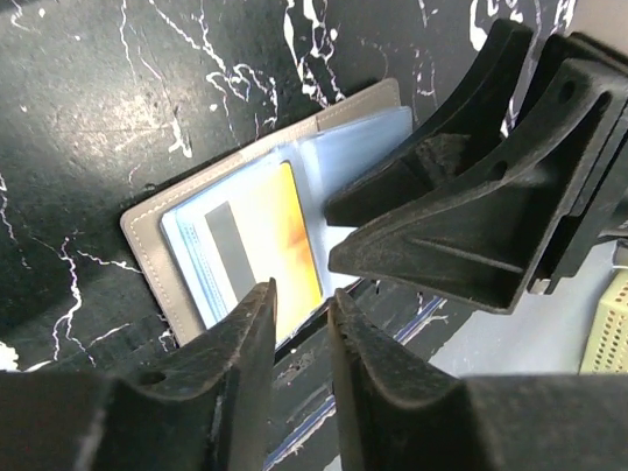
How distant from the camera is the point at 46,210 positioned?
154 millimetres

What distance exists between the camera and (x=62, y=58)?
0.144m

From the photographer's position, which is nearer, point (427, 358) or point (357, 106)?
point (357, 106)

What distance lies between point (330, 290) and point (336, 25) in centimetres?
13.6

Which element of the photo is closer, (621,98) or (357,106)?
(621,98)

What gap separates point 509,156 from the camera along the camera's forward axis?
0.164m

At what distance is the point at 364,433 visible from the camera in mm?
53

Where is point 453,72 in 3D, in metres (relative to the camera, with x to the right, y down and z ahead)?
(0.088, -0.102, 0.286)

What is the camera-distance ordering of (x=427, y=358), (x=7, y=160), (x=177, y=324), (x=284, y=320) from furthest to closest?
(x=427, y=358) > (x=284, y=320) > (x=177, y=324) > (x=7, y=160)

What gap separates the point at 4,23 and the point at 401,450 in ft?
0.509

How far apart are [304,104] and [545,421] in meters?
0.199

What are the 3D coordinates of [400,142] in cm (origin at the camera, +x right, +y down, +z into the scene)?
(4.5, -4.9, 24.0)

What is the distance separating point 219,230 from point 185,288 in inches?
1.20

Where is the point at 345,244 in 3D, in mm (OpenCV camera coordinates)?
(13, 4, 197)

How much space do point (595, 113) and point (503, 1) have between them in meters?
0.193

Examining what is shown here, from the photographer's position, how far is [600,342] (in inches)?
29.83

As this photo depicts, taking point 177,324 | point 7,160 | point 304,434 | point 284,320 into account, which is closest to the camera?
point 7,160

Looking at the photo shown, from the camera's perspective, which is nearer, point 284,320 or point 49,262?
point 49,262

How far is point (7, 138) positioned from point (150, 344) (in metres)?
0.101

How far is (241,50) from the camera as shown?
0.607 ft

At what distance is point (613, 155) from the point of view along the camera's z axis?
0.523 ft

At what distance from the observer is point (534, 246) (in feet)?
0.591

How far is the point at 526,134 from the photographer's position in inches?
6.36
